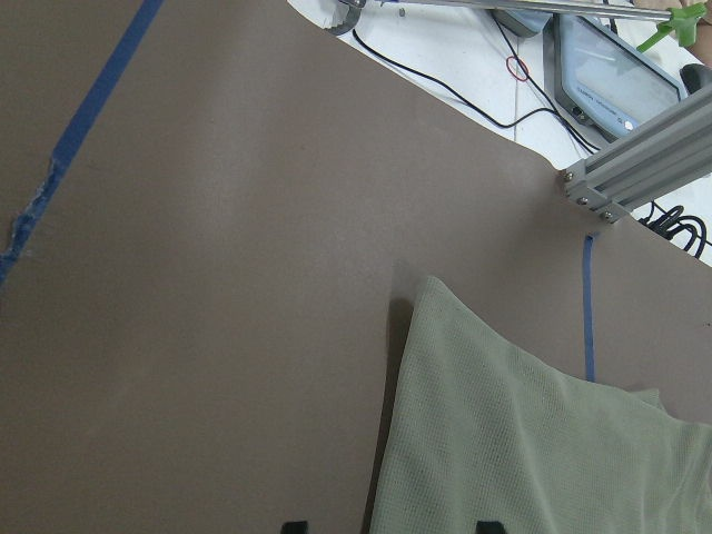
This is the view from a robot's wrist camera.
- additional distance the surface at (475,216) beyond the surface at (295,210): 3.3 in
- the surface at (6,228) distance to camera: 9.6 in
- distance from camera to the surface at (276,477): 10.5 in
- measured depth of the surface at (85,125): 11.0 in
